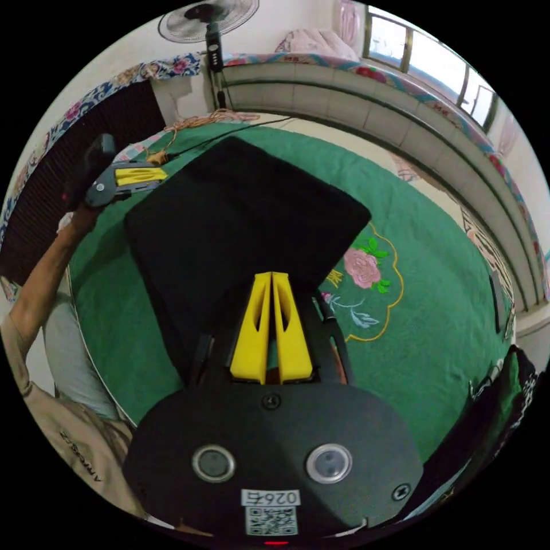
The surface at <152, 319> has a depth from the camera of 0.20 metres.
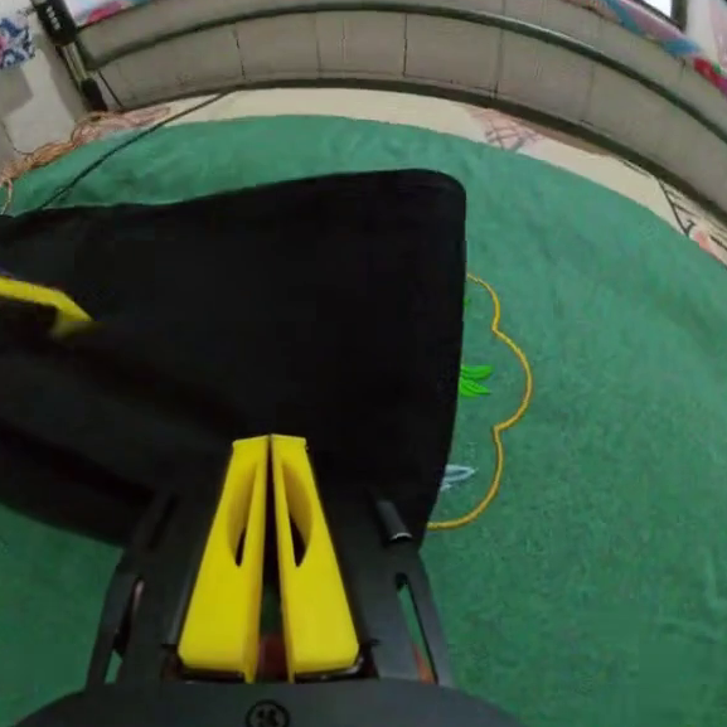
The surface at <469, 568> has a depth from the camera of 0.15 metres.
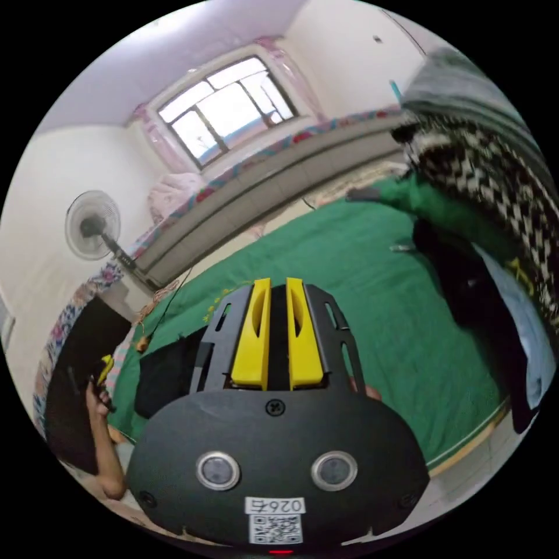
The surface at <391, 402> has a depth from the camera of 0.17 metres.
